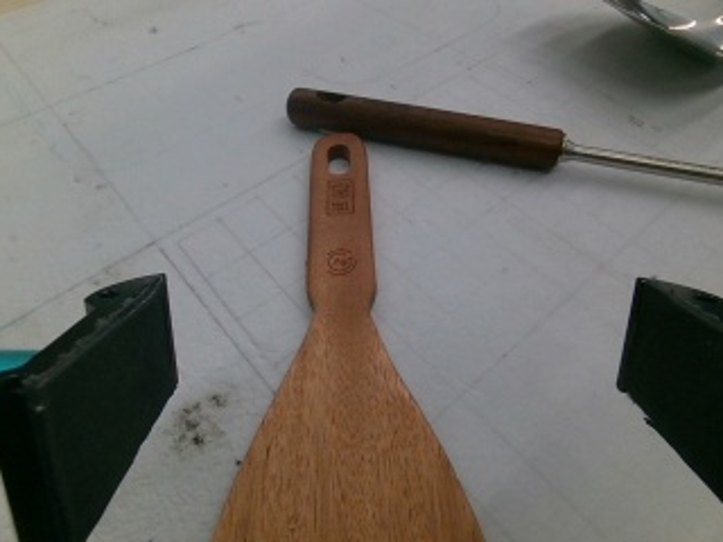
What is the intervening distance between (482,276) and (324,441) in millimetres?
85

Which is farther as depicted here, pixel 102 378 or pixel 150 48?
pixel 150 48

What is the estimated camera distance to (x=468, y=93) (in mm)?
256

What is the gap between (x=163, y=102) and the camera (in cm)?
25.3

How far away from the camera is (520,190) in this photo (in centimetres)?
21.3

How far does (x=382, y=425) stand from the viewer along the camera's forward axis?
144mm

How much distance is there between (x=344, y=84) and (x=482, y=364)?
0.561ft

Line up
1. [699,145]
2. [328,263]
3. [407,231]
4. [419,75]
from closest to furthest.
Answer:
[328,263]
[407,231]
[699,145]
[419,75]

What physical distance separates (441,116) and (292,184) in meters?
0.07

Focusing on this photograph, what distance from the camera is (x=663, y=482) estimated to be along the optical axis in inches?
5.56

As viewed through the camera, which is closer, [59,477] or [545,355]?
[59,477]

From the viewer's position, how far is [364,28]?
0.984 ft

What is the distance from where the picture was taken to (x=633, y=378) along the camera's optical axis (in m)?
0.10

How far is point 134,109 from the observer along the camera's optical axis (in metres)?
0.25

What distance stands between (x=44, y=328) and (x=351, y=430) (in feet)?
0.38

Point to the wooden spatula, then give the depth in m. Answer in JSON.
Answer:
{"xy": [351, 432], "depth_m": 0.143}

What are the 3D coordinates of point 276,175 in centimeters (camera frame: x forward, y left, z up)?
(21.9, 3.8, 4.3)

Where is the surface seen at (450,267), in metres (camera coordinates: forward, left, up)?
(0.187, -0.034, 0.001)
